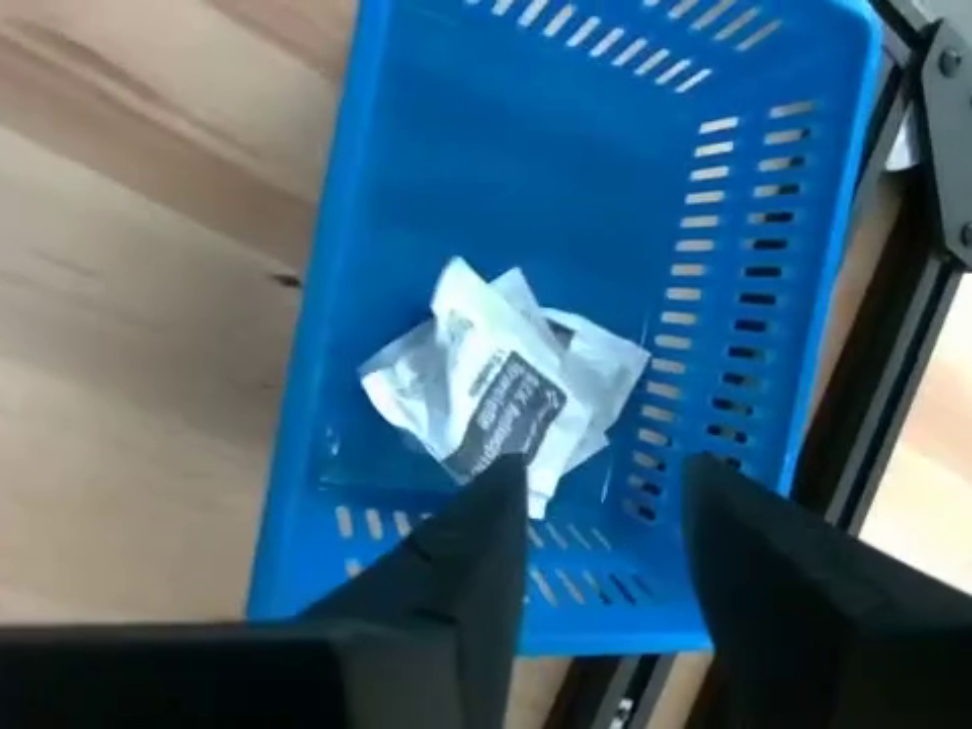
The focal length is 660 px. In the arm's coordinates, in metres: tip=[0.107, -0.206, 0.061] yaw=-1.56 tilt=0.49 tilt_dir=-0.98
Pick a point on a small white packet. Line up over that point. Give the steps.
Small white packet: at (464, 383)
Going straight down, the gripper lands at: (498, 418)
Gap right in the image ≈ -0.008 m
Gap up in the image ≈ 0.009 m
Image right, in the arm's axes = (cos(yaw), sin(yaw)) = (cos(-1.56), sin(-1.56)) = (0.011, -1.000)
Image up, in the arm's axes = (-sin(yaw), cos(yaw)) = (1.000, 0.011)
Move = gap right × image right + gap up × image up = -0.008 × (0.011, -1.000) + 0.009 × (1.000, 0.011) = (0.009, 0.008) m
Goal = tip + move = (0.107, -0.206) + (0.009, 0.008) = (0.116, -0.198) m
Distance to move = √(0.009² + 0.008²) = 0.012 m
Already lined up (within 0.02 m)? 0.012 < 0.02, so yes
